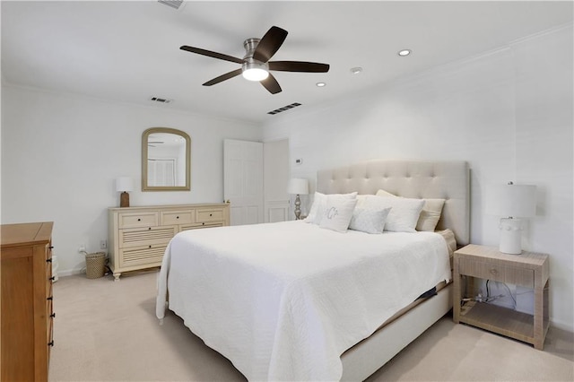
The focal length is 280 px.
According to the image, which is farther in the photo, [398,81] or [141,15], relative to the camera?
[398,81]

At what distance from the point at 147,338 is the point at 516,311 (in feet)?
10.6

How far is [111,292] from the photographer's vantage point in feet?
10.6

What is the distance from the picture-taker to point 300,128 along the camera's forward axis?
4816 mm

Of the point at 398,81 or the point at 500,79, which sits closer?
the point at 500,79

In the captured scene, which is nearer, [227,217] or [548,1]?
[548,1]

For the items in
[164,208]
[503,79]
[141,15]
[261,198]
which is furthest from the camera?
[261,198]

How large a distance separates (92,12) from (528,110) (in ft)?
12.1

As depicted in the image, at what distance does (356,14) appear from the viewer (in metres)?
2.12

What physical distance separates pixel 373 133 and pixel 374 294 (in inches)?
101

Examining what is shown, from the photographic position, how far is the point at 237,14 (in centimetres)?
211

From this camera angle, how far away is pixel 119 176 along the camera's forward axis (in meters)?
4.26

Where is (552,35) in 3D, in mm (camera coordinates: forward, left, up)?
(2361, -2266, 1326)

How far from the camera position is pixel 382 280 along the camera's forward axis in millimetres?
1779

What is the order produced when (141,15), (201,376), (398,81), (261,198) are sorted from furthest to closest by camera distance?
(261,198) > (398,81) > (141,15) > (201,376)

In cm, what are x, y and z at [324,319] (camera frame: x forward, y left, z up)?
(134, -18, -62)

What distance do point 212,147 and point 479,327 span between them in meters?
4.57

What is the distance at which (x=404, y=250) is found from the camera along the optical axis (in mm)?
2082

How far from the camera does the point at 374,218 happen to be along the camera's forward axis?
274 centimetres

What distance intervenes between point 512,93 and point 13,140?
224 inches

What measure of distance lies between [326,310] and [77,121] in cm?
435

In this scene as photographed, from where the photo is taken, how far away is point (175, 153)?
477 centimetres

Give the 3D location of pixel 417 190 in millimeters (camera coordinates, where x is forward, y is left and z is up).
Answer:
(3152, -1484, 5)
